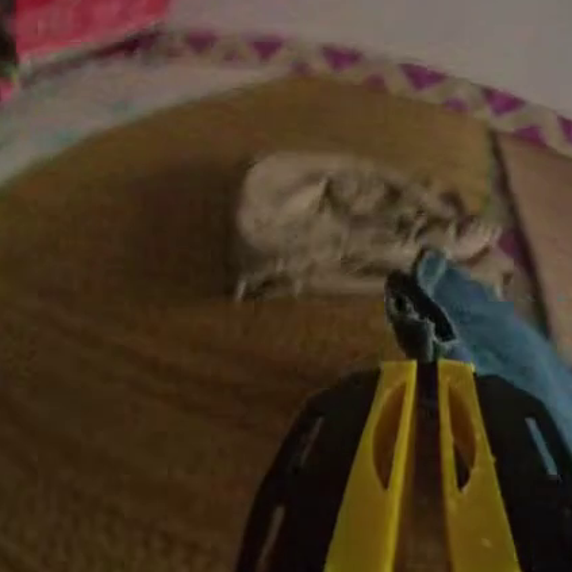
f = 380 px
The photo places the point at x=529, y=33 at a depth of 167.6 cm.
The point at x=348, y=246 sits 62.7 cm from the camera.
The range from the camera to the point at x=384, y=230 is 72.5 cm.
Of the two, the point at x=517, y=150 and the point at x=490, y=185, the one nearest the camera is the point at x=490, y=185.
Relative to the point at x=234, y=180, the point at x=326, y=58 is further back by 139.4 cm.
The direct distance between the point at x=490, y=185 and the point at x=348, y=246 works out to 79.9 cm.
